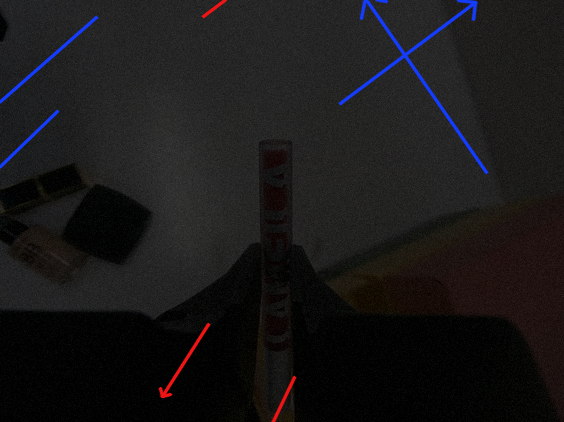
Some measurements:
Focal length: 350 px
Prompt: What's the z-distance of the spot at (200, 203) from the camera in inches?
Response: 15.3 in from the camera.

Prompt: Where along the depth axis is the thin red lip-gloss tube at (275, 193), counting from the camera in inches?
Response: Maybe 5.2 in.

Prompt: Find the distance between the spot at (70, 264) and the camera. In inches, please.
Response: I'd estimate 12.5 in.

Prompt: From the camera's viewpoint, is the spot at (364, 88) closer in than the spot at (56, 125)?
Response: no

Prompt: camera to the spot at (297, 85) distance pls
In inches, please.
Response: I'd estimate 17.6 in.

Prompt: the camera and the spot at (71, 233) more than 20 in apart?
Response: no

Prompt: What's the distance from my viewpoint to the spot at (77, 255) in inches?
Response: That's 12.8 in.

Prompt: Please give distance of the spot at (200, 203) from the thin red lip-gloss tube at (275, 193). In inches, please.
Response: Straight line: 10.7 in.

